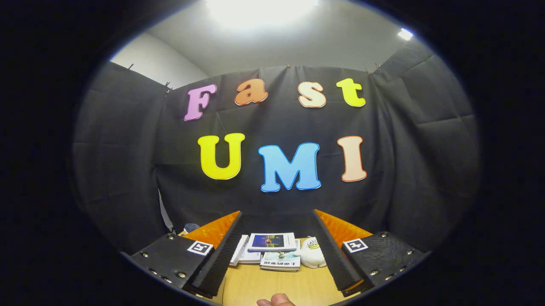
which is deeper the plush toy located at (x=313, y=253) or the spot at (x=366, y=120)
=> The spot at (x=366, y=120)
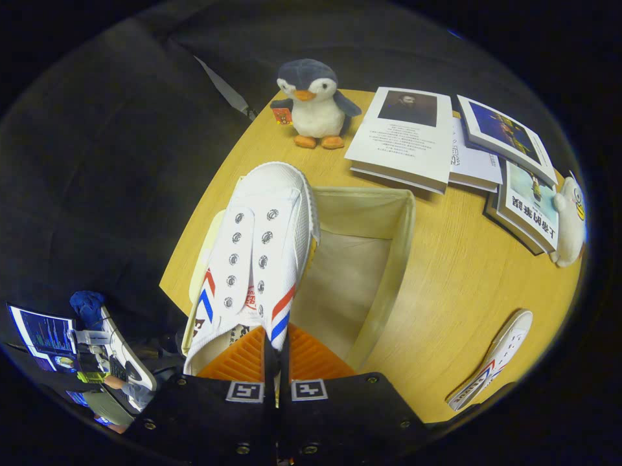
which is deeper the white shoe located at (x=258, y=259) or the plush penguin located at (x=313, y=107)
=> The plush penguin
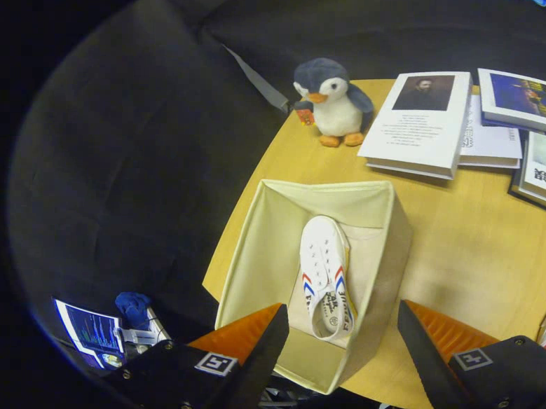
which is deeper the round wooden table located at (x=489, y=250) or the spot at (x=400, y=183)
=> The spot at (x=400, y=183)
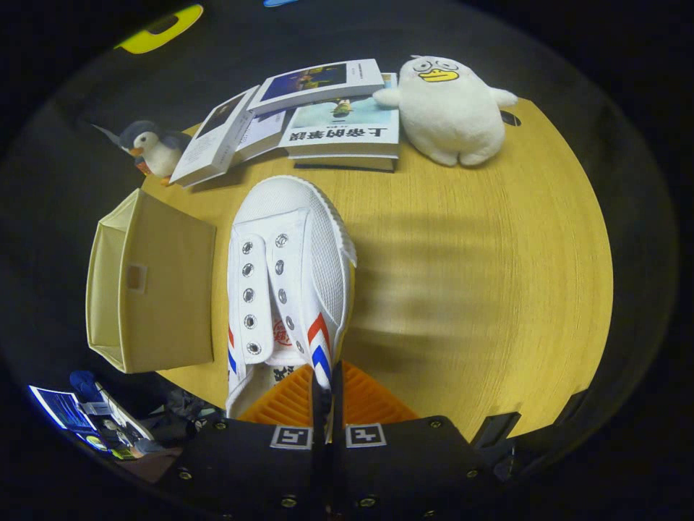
which is deeper the spot at (x=152, y=309) or the white sneaker located at (x=285, y=282)
=> The spot at (x=152, y=309)
